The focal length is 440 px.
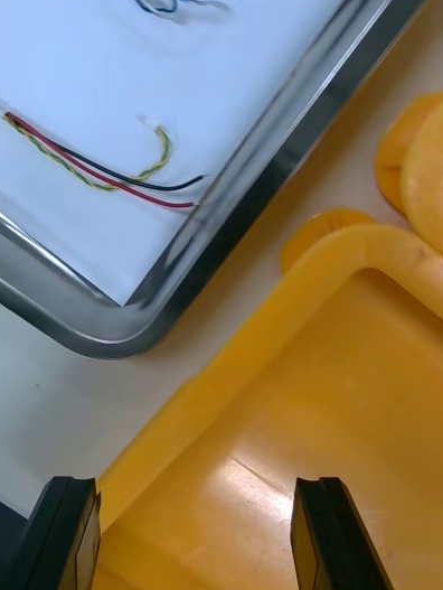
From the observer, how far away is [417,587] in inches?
10.91

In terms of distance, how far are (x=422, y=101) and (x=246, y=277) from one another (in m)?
0.11

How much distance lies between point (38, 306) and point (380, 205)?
16.2 centimetres

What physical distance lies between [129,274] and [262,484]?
14.4 centimetres

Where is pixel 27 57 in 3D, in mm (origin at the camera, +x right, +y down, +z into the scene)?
(-86, -106, 186)

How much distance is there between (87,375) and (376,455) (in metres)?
0.17

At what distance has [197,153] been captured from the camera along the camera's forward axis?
19.5cm

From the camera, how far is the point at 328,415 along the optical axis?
24.0cm

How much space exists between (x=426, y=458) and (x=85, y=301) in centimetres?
19.7

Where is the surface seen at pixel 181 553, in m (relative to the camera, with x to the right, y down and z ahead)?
(-0.026, 0.165, 0.286)

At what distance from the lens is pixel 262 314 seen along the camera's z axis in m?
0.15

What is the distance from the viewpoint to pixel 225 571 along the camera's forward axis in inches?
11.32

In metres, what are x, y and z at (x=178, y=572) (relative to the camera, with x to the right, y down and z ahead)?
(-0.028, 0.181, 0.292)

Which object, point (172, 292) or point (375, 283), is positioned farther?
point (375, 283)

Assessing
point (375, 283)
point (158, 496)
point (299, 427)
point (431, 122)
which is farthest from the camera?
point (158, 496)

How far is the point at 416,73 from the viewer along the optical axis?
0.18 metres

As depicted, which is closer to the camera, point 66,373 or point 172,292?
point 172,292

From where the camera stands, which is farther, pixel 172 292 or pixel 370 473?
pixel 370 473

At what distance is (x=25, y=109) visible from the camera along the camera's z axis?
0.20 metres

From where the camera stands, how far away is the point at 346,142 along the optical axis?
19.2cm

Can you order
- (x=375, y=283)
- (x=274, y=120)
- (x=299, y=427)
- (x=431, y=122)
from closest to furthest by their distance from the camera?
(x=431, y=122)
(x=274, y=120)
(x=375, y=283)
(x=299, y=427)

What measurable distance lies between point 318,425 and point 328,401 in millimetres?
16

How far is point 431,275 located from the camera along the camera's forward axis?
141 mm
